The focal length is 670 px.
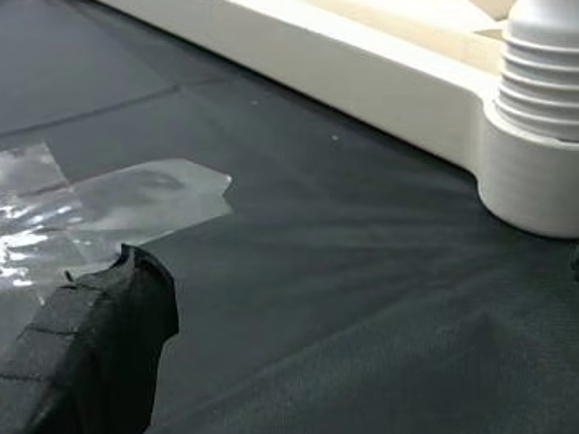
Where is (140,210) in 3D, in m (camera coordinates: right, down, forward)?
(-0.051, -0.002, 0.235)

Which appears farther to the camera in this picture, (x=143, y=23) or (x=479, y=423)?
(x=143, y=23)

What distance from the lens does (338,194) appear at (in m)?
0.237

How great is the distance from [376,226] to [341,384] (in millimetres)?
69

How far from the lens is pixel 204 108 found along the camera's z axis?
30.9cm

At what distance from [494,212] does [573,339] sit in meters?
0.059

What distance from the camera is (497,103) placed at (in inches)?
8.17

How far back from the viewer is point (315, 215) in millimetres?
225

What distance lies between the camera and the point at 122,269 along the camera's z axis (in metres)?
0.090

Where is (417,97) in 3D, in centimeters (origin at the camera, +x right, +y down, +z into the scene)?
(4.9, -4.6, 25.3)

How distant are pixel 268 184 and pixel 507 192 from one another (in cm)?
8.6

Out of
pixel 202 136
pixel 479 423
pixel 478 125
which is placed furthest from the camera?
pixel 202 136

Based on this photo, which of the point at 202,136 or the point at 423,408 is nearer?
the point at 423,408

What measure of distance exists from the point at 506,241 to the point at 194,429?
0.111 meters

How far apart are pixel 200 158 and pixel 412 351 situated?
13.2 centimetres

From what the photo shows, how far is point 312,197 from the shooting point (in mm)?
236

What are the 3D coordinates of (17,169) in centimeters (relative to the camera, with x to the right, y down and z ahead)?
(-10.5, -1.9, 26.7)

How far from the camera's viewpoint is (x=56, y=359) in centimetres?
7.3

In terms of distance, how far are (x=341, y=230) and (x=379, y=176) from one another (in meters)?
0.039

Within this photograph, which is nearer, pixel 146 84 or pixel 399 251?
pixel 399 251

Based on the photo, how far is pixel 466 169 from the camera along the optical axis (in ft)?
0.806

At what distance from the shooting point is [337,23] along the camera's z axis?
300 mm

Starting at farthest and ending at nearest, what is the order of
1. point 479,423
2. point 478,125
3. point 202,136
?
point 202,136 > point 478,125 > point 479,423
